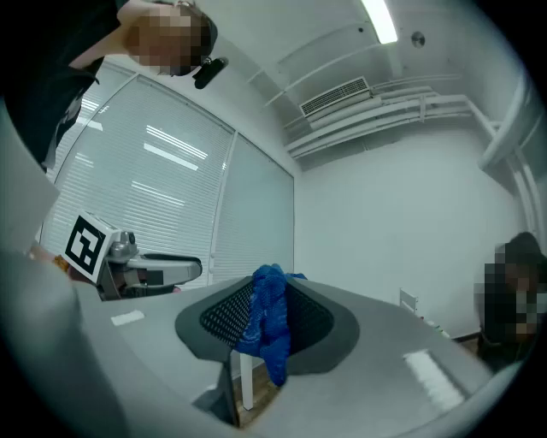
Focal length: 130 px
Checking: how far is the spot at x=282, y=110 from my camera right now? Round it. 6 feet
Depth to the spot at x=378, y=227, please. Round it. 4 feet
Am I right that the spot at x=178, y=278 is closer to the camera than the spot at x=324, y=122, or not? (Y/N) Y
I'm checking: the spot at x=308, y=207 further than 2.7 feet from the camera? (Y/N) Y
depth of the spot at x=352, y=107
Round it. 4 feet
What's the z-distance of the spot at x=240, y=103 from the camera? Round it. 4 feet
